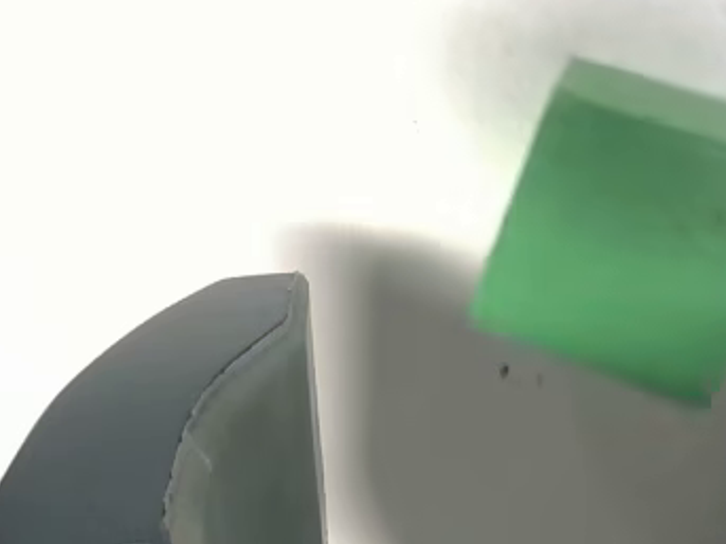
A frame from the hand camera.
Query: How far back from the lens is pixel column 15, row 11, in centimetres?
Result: Somewhere near 18.7 cm.
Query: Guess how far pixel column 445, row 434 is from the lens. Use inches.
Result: It's 7.6 in away.
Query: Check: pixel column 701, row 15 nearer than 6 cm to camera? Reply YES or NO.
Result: NO
